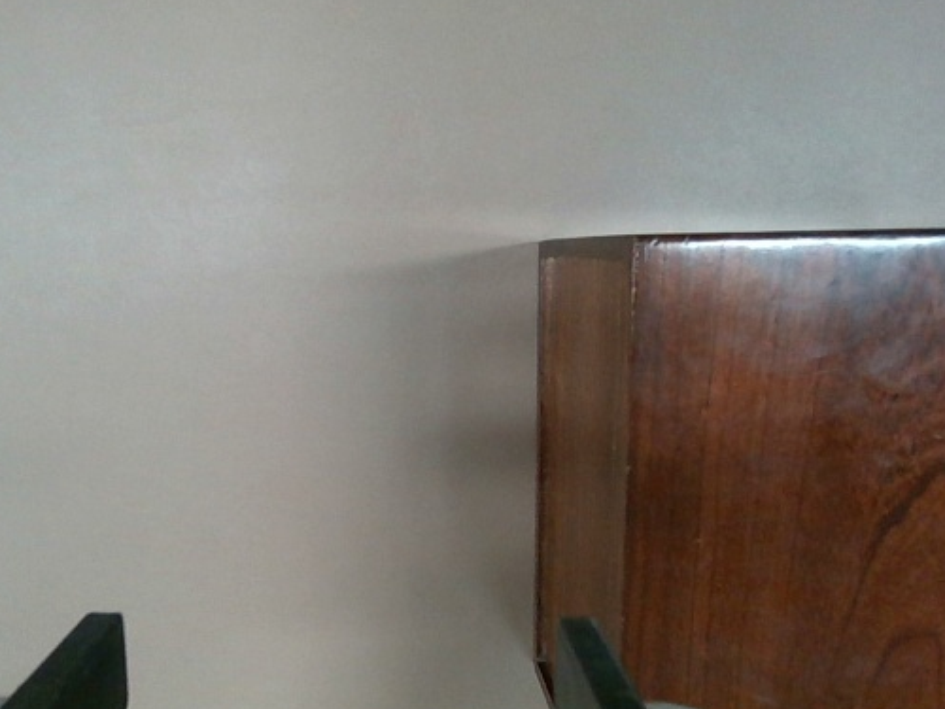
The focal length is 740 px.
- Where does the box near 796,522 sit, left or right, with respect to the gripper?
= right
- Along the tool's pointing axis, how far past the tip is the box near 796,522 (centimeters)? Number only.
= 19.9
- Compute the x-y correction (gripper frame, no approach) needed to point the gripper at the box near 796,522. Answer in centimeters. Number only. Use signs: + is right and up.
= [21.6, -2.8]
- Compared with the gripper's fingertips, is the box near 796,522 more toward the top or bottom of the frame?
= top
